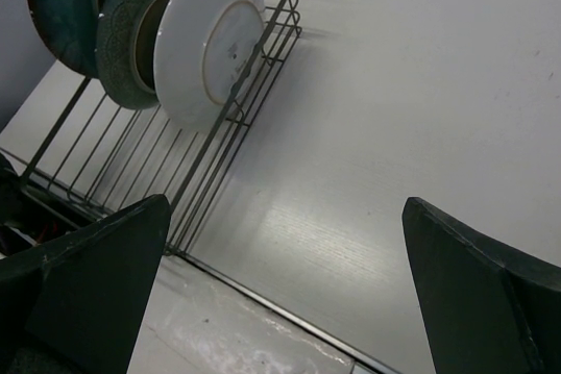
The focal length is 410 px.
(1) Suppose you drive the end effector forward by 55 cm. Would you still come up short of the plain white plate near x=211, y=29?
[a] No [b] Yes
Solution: a
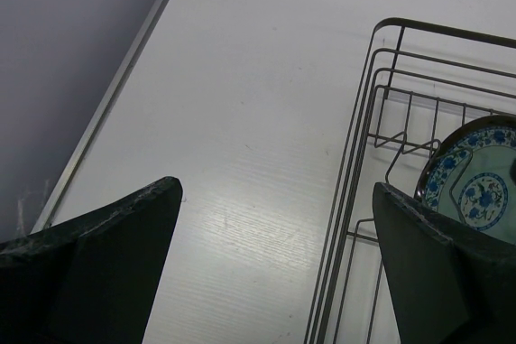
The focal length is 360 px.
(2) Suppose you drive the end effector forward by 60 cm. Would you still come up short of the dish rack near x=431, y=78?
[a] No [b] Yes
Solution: a
